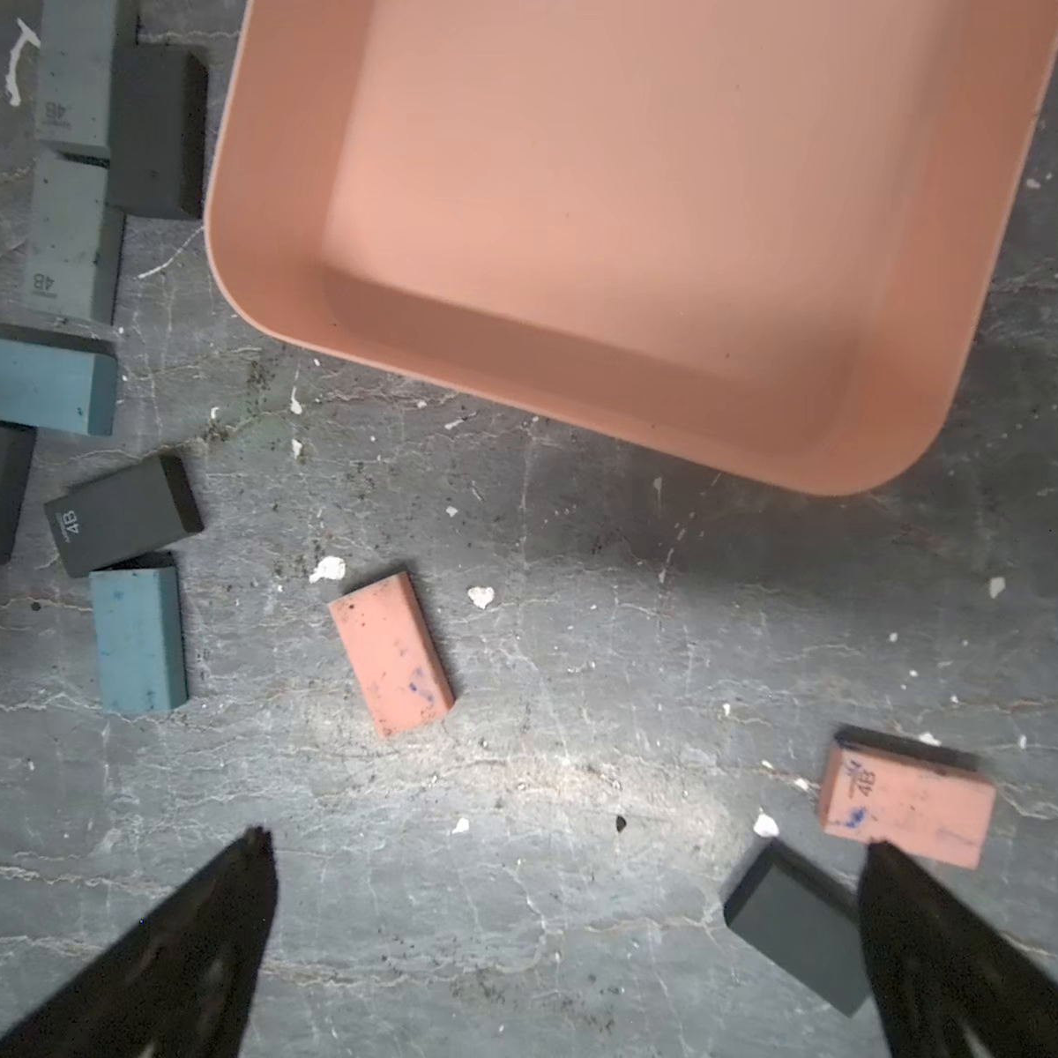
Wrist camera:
Taking the top-left corner as the origin, which would have the minimum y pixel coordinate, the black eraser located at (792, 927) or the pink eraser located at (389, 666)?
=> The pink eraser.
If the pink eraser located at (389, 666) rolls and bumps the black eraser located at (792, 927), does the black eraser located at (792, 927) get pushed left or right as the camera sees it?
=> Right.
Which direction should the black eraser located at (792, 927) be nudged, left or right, to bring it sideways toward the pink eraser located at (389, 666) in the picture?
=> Left.
